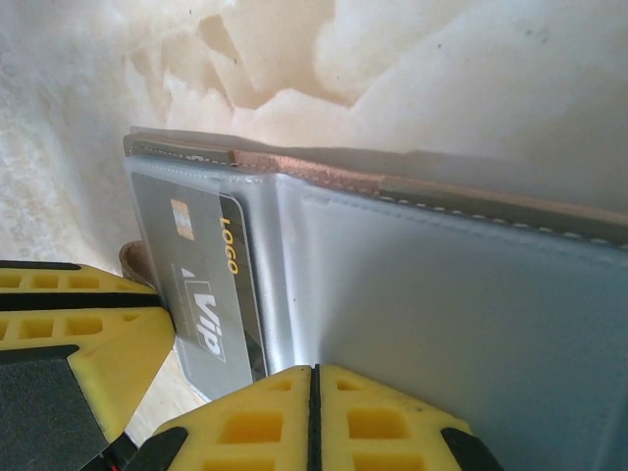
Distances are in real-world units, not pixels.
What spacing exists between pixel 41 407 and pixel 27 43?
0.151 meters

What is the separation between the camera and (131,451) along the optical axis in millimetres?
321

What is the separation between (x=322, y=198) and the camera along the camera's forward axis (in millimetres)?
76

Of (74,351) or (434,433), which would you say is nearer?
(434,433)

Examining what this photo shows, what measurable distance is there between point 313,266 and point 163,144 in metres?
0.065

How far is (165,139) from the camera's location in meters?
0.117

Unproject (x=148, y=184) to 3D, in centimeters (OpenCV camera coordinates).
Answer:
(-4.9, -1.6, 11.4)

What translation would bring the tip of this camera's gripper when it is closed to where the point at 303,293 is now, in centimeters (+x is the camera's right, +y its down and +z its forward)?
(-0.3, -2.3, -0.4)

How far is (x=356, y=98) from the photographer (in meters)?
0.069

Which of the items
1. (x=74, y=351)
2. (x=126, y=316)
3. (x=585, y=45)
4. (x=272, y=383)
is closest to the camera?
(x=585, y=45)

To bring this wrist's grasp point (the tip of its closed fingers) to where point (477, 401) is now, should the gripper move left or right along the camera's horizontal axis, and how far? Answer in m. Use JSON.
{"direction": "right", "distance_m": 0.028}

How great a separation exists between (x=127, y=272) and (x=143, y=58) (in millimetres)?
81

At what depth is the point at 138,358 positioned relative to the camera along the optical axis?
12.3 cm

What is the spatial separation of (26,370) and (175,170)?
0.207 feet

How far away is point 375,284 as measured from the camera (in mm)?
74

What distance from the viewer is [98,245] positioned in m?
0.195

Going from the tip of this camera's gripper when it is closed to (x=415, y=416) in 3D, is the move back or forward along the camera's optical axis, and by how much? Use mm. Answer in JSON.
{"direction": "back", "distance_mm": 26}

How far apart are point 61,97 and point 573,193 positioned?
185 mm

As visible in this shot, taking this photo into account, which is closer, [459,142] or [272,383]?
[459,142]

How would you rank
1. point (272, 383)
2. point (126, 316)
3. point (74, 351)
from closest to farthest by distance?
point (272, 383) < point (74, 351) < point (126, 316)

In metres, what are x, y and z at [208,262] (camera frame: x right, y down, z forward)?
(-0.029, 0.006, 0.106)

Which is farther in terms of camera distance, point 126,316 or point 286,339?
point 126,316

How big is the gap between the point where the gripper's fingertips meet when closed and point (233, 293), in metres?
0.032

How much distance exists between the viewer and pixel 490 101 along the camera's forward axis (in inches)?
2.17

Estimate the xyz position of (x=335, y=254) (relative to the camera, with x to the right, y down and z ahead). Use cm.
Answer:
(0.4, 0.3, 7.8)

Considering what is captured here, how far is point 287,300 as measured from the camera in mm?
94

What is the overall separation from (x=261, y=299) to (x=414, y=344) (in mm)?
40
